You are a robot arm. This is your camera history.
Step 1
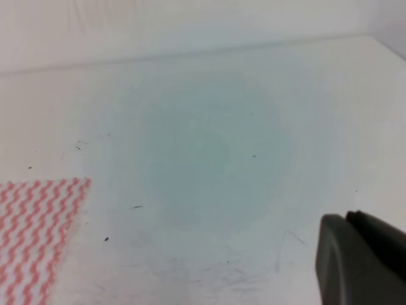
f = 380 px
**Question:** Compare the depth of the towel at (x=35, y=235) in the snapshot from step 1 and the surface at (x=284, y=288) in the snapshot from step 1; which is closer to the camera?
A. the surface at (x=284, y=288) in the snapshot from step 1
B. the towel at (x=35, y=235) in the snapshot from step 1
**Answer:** A

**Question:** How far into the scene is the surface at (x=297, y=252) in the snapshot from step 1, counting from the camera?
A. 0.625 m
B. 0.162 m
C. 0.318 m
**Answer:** C

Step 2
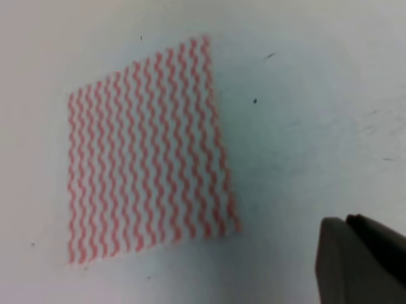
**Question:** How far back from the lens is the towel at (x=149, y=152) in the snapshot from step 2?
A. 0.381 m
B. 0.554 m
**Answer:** A

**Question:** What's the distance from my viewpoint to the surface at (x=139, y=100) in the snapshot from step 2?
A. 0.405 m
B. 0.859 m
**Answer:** A

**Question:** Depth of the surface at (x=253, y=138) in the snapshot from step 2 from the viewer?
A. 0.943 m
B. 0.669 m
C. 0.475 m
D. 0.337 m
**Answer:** D

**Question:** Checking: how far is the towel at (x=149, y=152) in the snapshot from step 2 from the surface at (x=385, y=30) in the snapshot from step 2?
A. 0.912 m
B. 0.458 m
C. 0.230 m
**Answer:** C

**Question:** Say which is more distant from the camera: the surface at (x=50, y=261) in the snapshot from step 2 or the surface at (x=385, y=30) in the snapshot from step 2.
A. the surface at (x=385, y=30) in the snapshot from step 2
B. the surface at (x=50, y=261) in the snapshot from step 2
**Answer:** B

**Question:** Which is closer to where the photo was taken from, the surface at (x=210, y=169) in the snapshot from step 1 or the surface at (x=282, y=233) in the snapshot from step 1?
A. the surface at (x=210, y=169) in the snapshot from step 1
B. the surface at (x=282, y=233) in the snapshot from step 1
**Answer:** B

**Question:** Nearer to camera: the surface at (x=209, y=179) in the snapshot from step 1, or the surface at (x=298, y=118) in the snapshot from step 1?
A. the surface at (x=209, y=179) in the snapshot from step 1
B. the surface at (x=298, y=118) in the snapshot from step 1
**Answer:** A

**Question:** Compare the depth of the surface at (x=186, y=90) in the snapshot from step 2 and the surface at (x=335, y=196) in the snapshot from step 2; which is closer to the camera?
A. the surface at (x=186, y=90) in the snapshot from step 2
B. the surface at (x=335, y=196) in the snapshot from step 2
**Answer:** B

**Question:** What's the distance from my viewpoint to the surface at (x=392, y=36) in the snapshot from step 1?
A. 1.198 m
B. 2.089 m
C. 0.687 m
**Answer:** C

